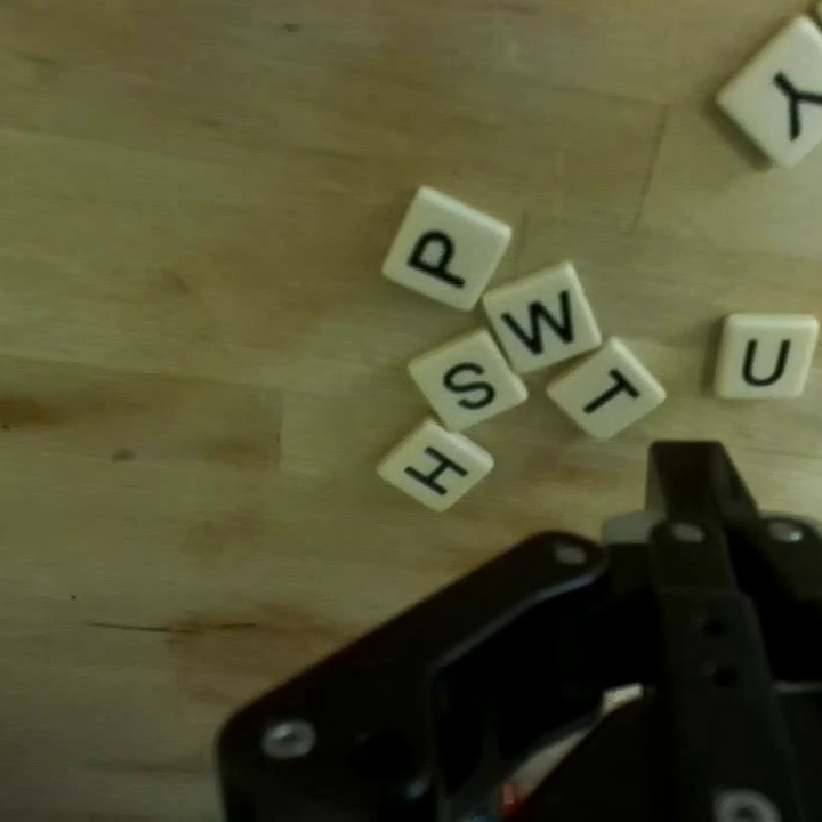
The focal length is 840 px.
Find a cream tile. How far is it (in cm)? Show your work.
Location: (466, 380)
Edge pixels: (432, 405), (504, 357)
Size in pixels = sqrt((504 - 432)^2 + (405 - 357)^2) = 87 px
Actual size: about 1.8 cm
Distance = focal length * actual size / size in pixels = 840 * 1.8 / 87 = 17.4 cm
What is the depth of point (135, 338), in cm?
16.6
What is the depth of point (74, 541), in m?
0.195
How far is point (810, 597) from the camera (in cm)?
10.5
